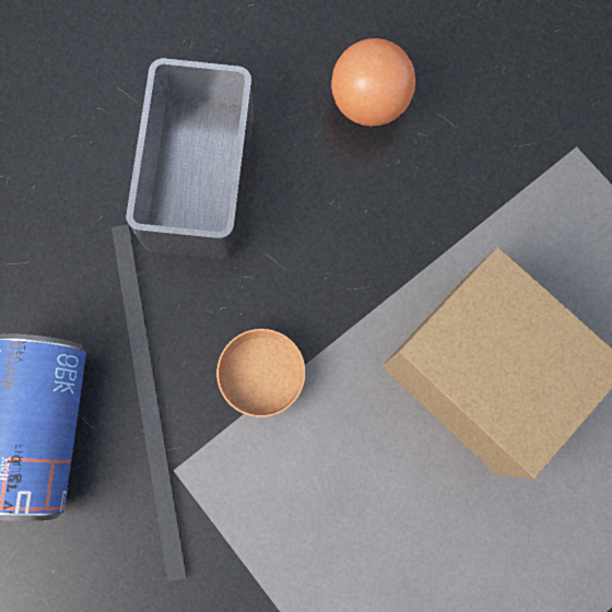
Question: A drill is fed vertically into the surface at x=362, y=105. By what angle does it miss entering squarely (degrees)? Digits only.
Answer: 65

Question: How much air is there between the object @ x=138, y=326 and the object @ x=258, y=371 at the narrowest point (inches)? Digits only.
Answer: 2.0

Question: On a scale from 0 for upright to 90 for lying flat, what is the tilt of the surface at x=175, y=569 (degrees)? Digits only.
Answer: 90

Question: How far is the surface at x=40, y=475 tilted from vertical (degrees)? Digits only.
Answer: 46

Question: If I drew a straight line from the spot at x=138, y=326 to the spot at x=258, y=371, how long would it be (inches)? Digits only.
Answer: 3.9

